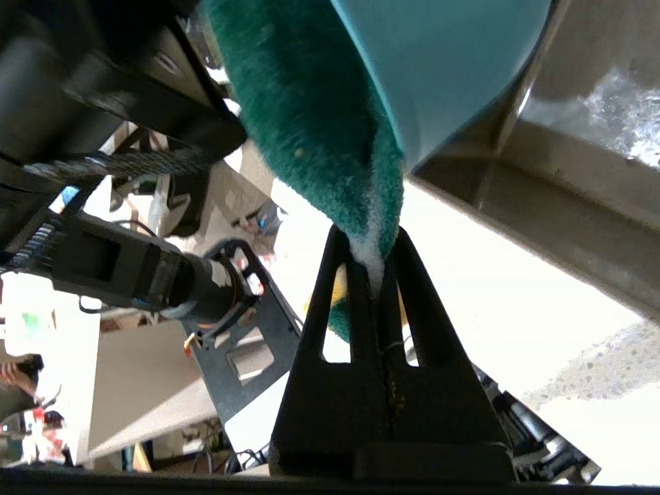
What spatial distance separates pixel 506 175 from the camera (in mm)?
511

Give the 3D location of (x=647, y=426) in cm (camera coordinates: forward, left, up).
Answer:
(25.9, -18.6, -10.5)

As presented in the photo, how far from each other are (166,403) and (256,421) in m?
1.34

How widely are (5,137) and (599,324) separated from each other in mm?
324

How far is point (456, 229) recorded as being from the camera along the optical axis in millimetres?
348

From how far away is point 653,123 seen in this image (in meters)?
0.41

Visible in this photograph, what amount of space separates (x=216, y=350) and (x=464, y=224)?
15.45 inches

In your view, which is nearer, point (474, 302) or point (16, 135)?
point (16, 135)

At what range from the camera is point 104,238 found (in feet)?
1.36

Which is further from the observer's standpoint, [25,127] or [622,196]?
[622,196]

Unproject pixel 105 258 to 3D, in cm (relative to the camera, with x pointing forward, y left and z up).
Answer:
(41.8, 21.3, -1.1)

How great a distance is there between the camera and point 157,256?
1.532ft

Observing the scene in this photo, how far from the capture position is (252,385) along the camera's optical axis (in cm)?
54.8

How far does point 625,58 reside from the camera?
16.79 inches

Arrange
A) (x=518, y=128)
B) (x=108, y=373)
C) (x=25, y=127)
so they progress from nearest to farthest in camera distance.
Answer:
1. (x=25, y=127)
2. (x=518, y=128)
3. (x=108, y=373)

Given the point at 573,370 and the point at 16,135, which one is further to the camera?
the point at 573,370

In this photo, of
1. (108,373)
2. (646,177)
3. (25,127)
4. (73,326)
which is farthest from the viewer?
(108,373)

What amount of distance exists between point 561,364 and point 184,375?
1.77 metres

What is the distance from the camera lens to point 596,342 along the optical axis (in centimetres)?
27.6

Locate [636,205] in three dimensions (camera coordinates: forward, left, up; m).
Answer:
(0.423, -0.293, 0.040)

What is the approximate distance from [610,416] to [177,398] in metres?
1.71

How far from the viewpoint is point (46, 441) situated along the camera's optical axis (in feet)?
4.75

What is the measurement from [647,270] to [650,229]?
0.04 metres
